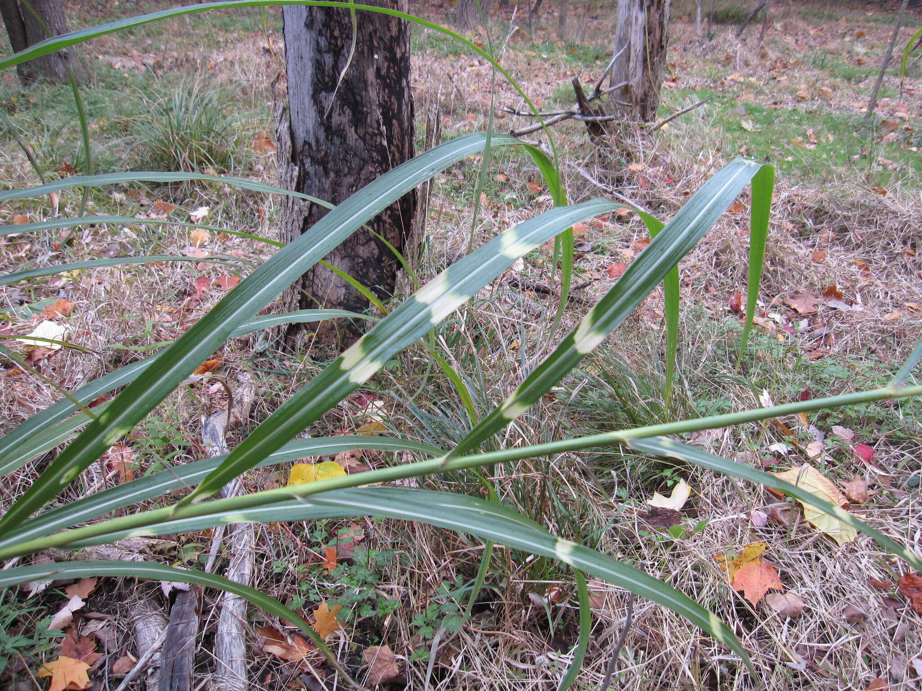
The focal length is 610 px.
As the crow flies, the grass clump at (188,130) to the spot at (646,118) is 1.99 meters.
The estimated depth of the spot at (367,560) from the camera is 1.13 meters.
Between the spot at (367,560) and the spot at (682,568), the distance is 0.60 meters.
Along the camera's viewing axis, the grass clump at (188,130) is 2.28 meters out.
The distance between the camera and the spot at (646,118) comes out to 2.85 meters.
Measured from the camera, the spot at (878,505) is 1.30 meters away.
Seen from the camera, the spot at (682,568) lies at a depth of 1.16 meters.
